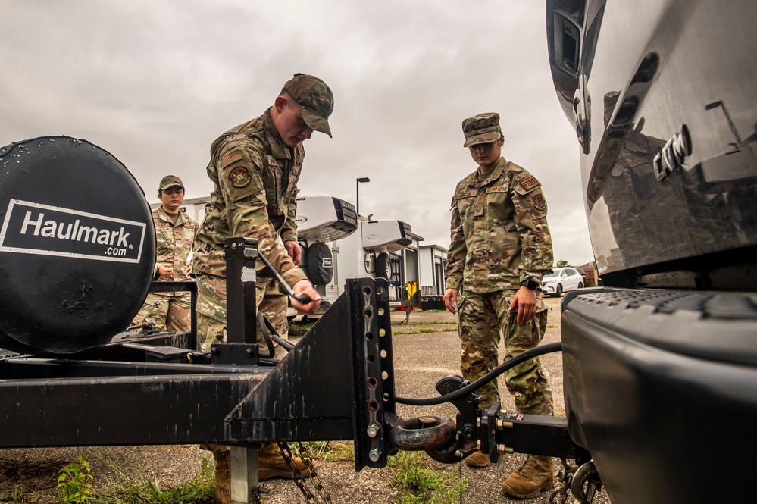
Estimate depth: the tan combat boot at pixel <277, 464>. Use feet. Tell me briefly.
It's 7.6 ft away.
What's the tan combat boot at pixel <277, 464>'s width, in feet? Tell me briefly.
My estimate is 0.4 ft.
Guess how far the safety chain at pixel <304, 478> is from the lens. Use feet. Tell me briefly.
About 5.6 ft from the camera.
